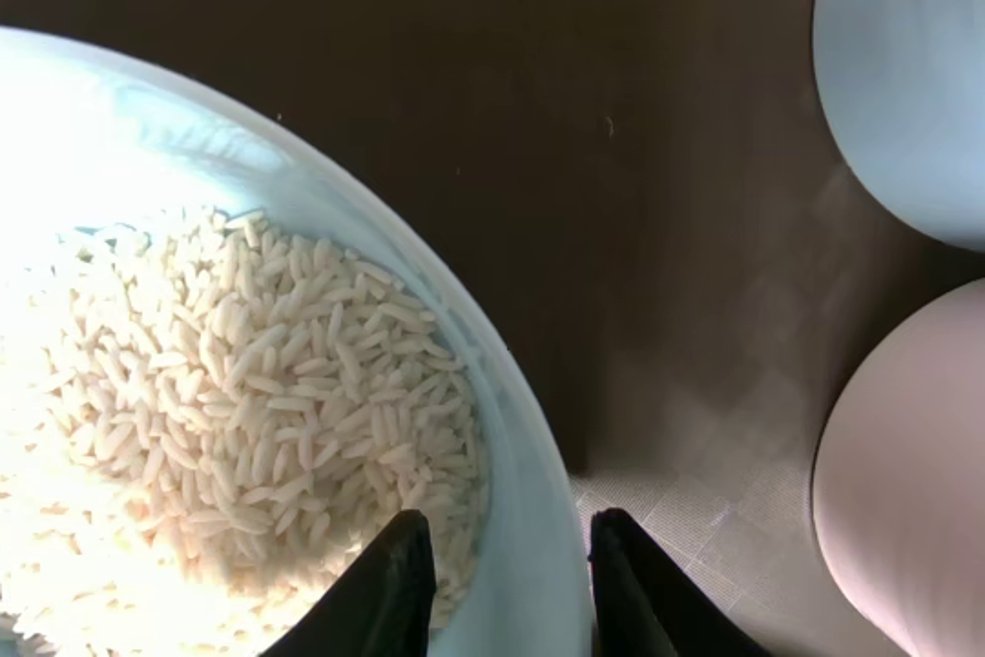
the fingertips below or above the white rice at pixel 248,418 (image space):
Below.
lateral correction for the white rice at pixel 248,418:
Left.
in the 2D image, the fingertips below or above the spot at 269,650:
Above.
